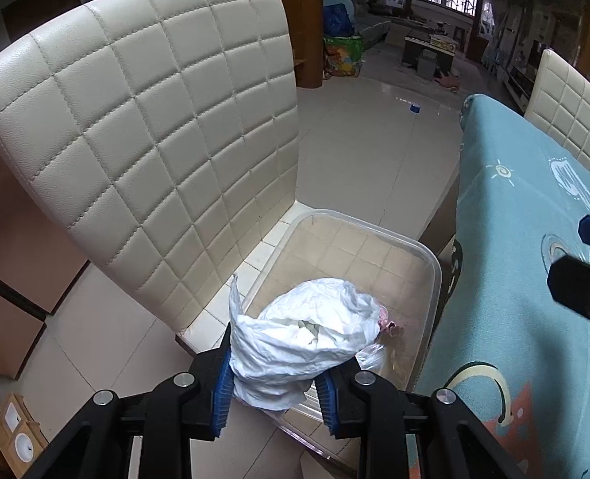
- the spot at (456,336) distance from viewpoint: 179 mm
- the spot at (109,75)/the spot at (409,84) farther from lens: the spot at (409,84)
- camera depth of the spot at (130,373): 781 mm
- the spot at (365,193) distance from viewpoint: 1296 mm
